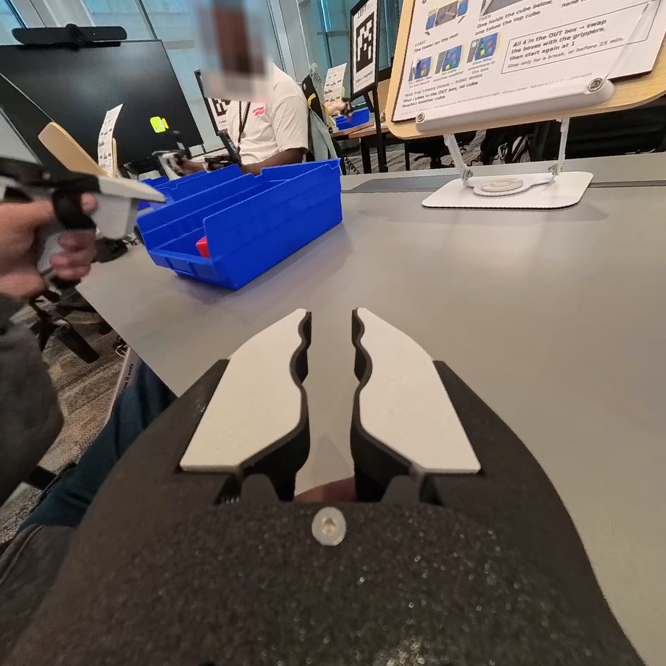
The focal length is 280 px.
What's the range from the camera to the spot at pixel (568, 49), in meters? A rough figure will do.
It's about 0.31 m away.
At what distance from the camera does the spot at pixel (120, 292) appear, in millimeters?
Roughly 495 mm from the viewpoint.
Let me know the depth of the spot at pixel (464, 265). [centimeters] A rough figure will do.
About 32 cm from the camera.
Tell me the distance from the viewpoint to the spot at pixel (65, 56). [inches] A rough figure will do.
Roughly 102 in from the viewpoint.
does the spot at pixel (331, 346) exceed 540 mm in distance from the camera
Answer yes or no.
no
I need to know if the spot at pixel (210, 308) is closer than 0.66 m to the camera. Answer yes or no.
yes
